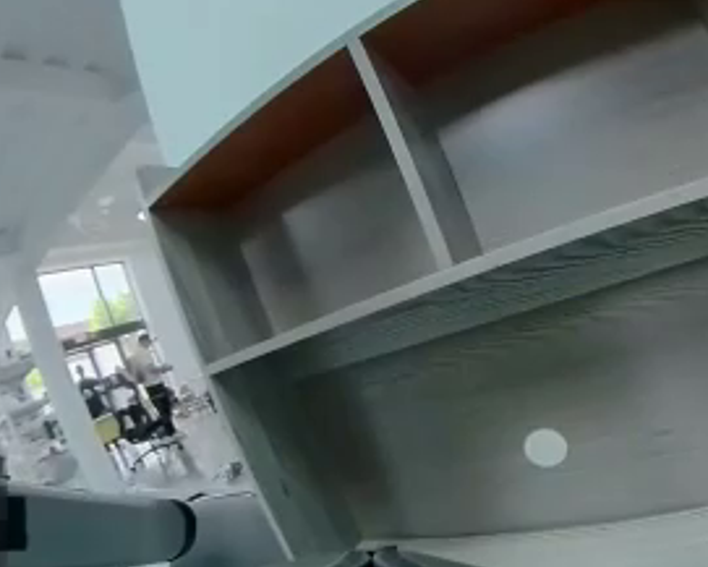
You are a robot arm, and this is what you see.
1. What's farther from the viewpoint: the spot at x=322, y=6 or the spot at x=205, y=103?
Farther: the spot at x=205, y=103
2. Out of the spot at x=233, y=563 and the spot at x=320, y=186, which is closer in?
The spot at x=320, y=186 is the nearer one.
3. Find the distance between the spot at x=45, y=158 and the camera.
Depth: 91.4 inches.
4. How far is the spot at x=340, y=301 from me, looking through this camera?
19.6 inches or so.
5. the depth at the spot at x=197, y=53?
Approximately 22.0 inches.
